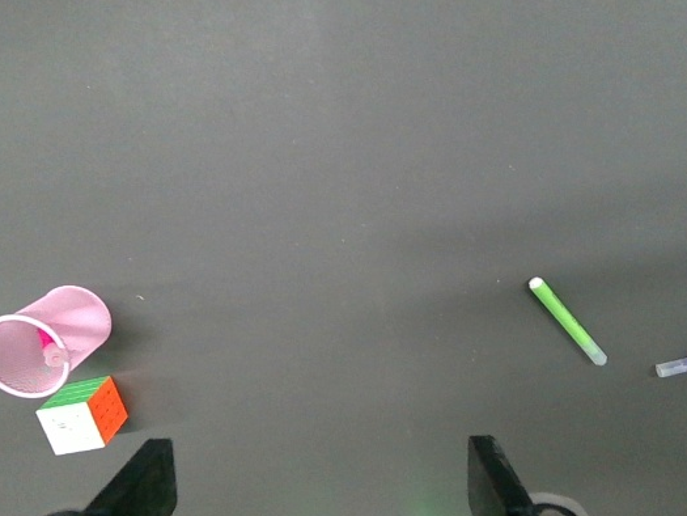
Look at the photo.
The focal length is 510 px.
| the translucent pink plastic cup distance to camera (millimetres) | 535 |
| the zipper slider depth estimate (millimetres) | no zipper slider visible |
